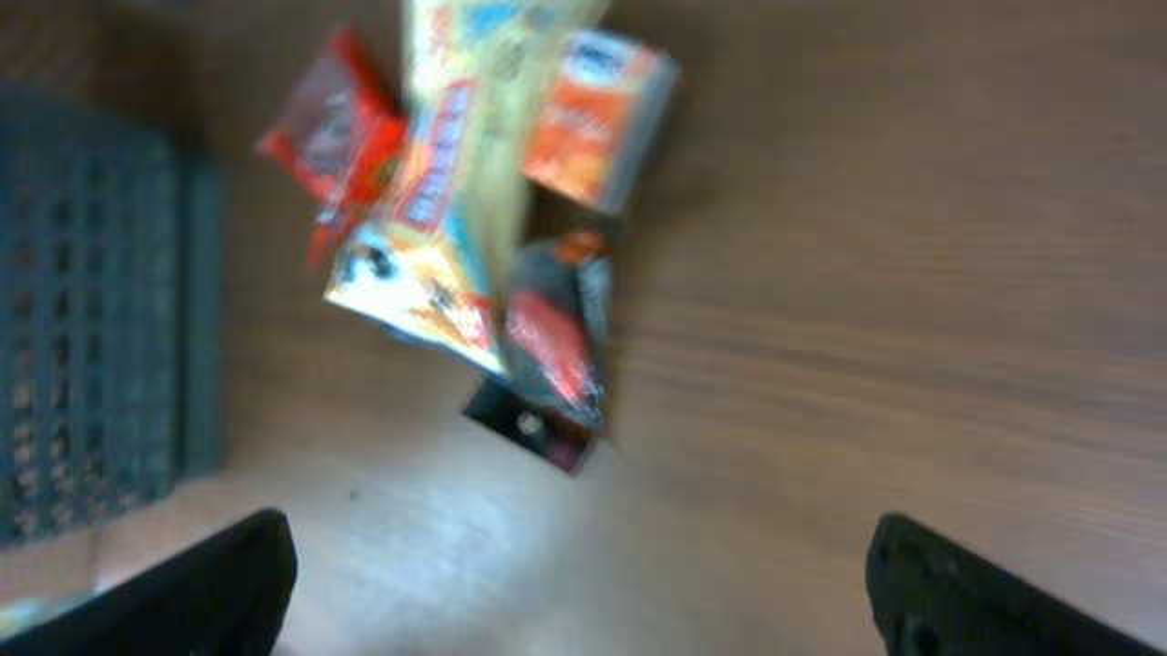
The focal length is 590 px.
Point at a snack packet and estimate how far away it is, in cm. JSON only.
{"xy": [617, 75], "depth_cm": 26.9}
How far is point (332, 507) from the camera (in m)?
0.46
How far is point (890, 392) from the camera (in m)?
0.23
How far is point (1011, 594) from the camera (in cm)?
6.6
